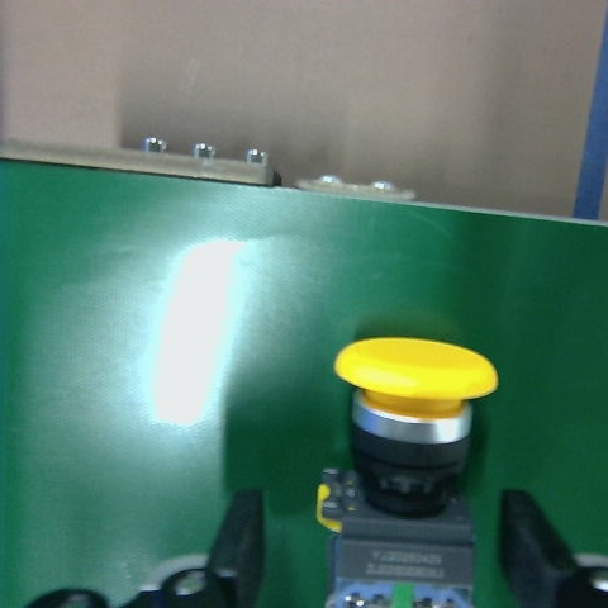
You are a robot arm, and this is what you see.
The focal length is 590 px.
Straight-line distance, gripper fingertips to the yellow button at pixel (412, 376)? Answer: 4.2 centimeters
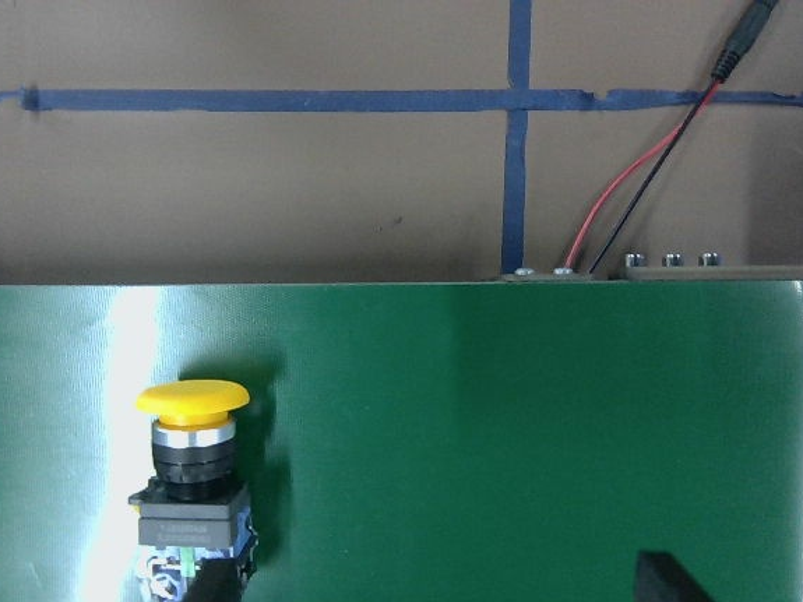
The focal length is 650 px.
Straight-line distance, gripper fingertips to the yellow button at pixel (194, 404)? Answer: 11.1 centimeters
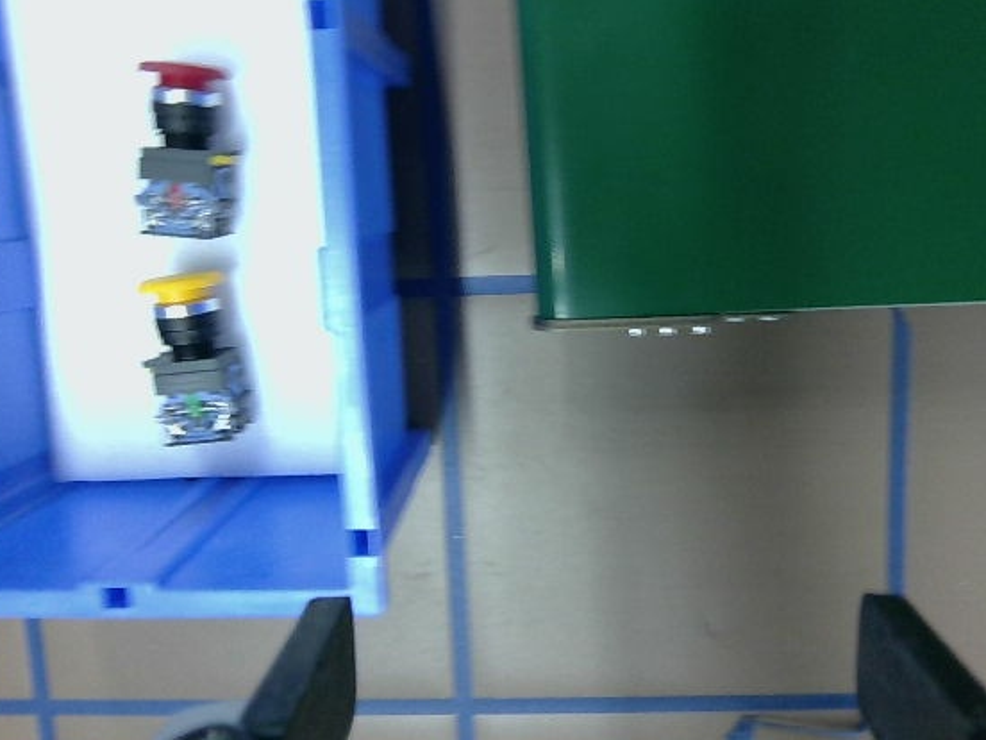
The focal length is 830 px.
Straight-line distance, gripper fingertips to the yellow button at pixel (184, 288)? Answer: 28.8 centimeters
